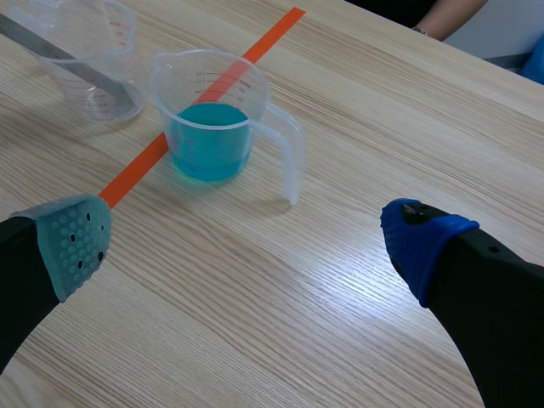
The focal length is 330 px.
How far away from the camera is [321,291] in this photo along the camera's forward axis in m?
0.29

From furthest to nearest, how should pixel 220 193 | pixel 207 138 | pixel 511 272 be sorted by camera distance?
pixel 220 193
pixel 207 138
pixel 511 272

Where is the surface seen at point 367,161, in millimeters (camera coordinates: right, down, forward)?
(97, -44, 357)

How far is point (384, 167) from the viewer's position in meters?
0.36

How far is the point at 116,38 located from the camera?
0.33m

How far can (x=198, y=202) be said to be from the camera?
1.026 feet

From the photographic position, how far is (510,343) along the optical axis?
0.219 ft

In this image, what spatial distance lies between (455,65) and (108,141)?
449 mm

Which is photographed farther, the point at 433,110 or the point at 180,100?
the point at 433,110

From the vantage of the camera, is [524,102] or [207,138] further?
[524,102]

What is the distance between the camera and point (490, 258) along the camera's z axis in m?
0.07

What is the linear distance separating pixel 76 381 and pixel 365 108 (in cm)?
38.0

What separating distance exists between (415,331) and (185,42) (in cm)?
41.2

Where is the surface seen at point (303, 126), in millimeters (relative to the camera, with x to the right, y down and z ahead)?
(28, -84, 369)

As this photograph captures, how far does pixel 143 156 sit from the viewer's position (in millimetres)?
330

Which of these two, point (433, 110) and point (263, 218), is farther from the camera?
point (433, 110)

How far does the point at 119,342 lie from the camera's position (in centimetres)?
25.2

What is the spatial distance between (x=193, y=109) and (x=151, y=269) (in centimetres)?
15.3

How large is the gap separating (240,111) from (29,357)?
0.857ft

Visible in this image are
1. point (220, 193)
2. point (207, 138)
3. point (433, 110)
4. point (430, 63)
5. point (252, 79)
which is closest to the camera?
point (207, 138)

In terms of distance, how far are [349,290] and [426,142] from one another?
20.2cm

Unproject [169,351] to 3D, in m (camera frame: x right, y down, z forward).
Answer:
(-0.082, 0.114, 0.253)

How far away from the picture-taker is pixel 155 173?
32.2cm
